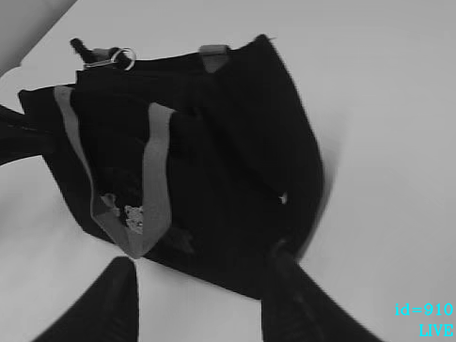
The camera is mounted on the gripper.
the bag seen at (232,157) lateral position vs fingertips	Right by 3.1 cm.
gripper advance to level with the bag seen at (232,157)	25.9 cm.
